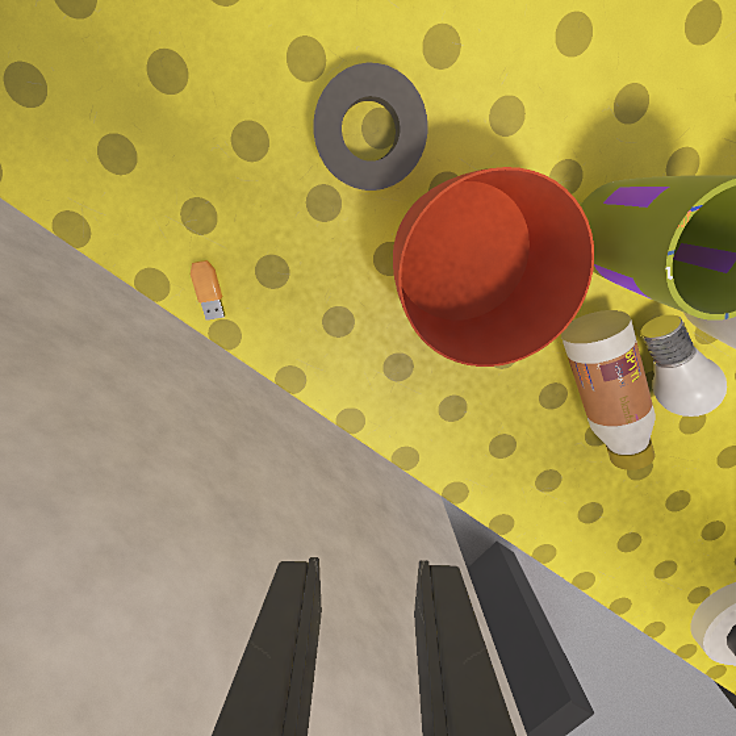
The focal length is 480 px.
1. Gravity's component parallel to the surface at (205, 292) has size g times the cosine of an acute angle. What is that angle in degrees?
89
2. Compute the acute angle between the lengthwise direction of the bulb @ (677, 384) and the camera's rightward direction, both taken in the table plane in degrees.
55
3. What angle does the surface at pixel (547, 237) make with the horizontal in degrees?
84
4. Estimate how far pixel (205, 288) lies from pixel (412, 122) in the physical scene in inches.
6
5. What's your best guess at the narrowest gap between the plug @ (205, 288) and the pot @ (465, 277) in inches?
4
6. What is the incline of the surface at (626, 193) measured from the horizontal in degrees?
88
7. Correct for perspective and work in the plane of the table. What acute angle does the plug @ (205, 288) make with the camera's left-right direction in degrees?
81
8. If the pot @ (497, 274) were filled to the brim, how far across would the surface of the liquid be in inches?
4
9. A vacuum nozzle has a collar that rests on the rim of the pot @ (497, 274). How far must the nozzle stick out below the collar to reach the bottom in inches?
3
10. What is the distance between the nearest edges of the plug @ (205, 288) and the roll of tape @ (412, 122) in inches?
4
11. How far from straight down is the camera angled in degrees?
22
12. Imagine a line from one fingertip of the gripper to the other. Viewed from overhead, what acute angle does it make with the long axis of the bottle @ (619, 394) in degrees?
64
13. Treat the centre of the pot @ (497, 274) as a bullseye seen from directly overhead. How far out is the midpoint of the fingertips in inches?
3
